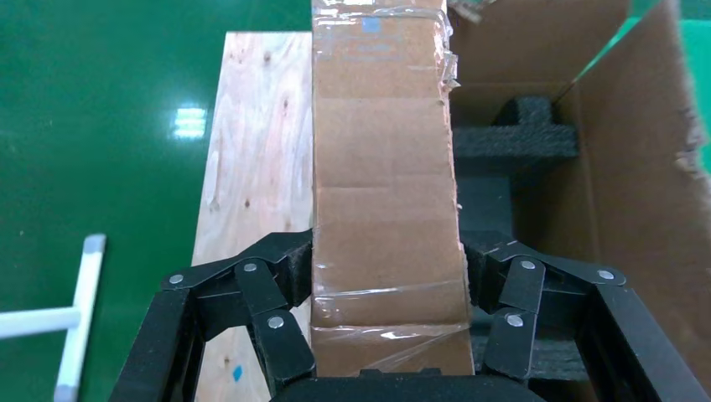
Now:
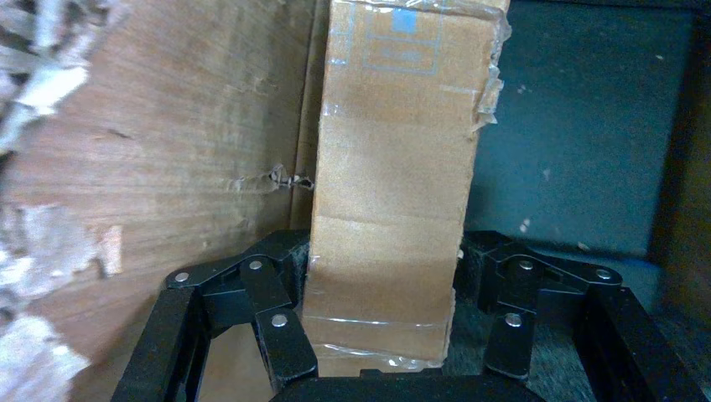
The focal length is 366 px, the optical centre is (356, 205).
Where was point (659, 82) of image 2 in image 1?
[503, 210]
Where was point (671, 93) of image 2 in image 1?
[510, 214]
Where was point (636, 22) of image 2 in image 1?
[486, 183]
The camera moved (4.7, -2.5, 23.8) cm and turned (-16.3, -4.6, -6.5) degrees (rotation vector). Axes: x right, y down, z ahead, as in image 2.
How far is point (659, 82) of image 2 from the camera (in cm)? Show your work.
Same point in image 1: (503, 210)
Lens distortion: small
Corrected for the turn = (503, 210) rotated by (16.3, 4.6, 6.5) degrees = (548, 122)
Disparity in x = 548 - 659 = -111 px
Pixels from centre = 548 - 356 = 192 px
Depth = (focal length * move right - pixels from centre * move ahead) / disparity = (366 * 4.7 - 192 * 23.8) / (-111) = (1720.2 - 4569.6) / (-111) = -2849.4 / (-111) = 25.7 cm
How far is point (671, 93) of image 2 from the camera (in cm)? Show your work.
Same point in image 1: (510, 214)
Lens distortion: small
Corrected for the turn = (510, 214) rotated by (16.3, 4.6, 6.5) degrees = (555, 127)
Disparity in x = 555 - 671 = -116 px
Pixels from centre = 555 - 356 = 199 px
Depth = (focal length * move right - pixels from centre * move ahead) / disparity = (366 * 4.7 - 199 * 23.8) / (-116) = (1720.2 - 4736.2) / (-116) = -3016 / (-116) = 26.0 cm
